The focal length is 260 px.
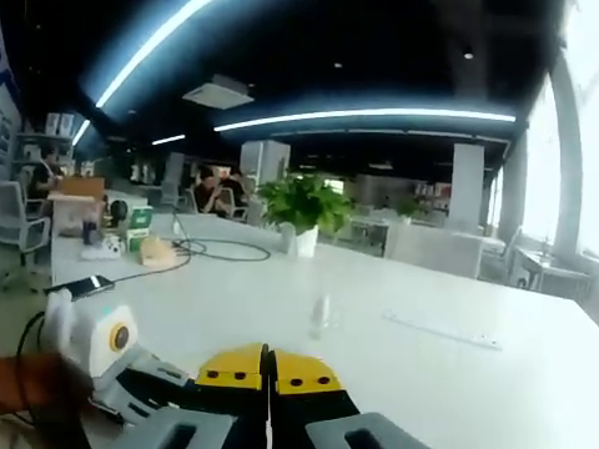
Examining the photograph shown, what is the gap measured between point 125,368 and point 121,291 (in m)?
0.354

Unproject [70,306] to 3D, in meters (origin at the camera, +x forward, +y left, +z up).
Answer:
(0.151, 0.189, -0.070)

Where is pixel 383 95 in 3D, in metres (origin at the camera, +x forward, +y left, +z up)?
(3.231, -1.199, 1.775)

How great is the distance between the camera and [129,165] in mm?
4523

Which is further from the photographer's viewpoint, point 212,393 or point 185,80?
point 185,80

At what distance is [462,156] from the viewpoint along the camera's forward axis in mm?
4246

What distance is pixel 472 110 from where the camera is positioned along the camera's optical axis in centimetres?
292.0

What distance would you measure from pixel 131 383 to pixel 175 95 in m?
4.506

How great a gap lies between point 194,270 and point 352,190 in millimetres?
4531

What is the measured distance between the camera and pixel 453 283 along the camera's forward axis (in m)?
0.873

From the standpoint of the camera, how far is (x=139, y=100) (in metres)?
3.624

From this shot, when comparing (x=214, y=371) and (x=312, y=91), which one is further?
(x=312, y=91)

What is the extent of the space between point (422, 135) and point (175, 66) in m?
4.391

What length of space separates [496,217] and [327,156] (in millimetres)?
3583

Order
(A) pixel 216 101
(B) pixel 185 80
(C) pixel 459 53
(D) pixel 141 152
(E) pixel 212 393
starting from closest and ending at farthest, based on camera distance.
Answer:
1. (E) pixel 212 393
2. (C) pixel 459 53
3. (B) pixel 185 80
4. (A) pixel 216 101
5. (D) pixel 141 152

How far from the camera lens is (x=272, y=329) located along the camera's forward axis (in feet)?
1.474

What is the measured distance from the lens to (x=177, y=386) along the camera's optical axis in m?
0.193

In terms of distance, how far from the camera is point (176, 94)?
11.643 feet

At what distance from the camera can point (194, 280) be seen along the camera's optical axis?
2.047 feet

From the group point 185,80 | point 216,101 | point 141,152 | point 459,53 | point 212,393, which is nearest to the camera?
point 212,393

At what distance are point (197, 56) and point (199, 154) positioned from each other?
241.1 cm

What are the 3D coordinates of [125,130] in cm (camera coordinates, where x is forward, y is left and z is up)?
(445.2, 364.6, 201.0)
